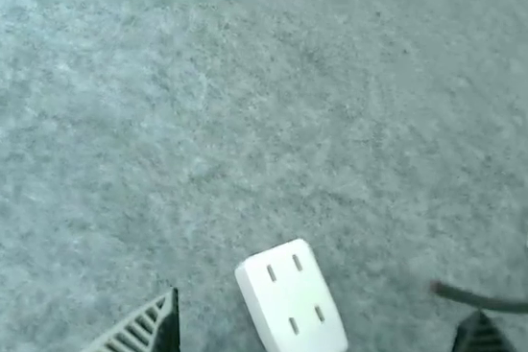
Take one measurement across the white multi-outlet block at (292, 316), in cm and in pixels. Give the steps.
True size ≈ 2.7 cm
Opposite edges: (258, 331), (333, 300)
Size in pixels = √((333 - 258)² + (331 - 300)²) = 81 px
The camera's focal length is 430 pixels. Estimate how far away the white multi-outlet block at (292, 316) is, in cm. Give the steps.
Distance = focal length × true size / size in pixels = 430 × 2.7 / 81 = 14.3 cm
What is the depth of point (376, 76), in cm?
19.4
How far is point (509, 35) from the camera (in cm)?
21.5
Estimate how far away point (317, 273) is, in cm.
14.5
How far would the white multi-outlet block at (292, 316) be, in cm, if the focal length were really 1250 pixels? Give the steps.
Distance = focal length × true size / size in pixels = 1250 × 2.7 / 81 = 41.7 cm
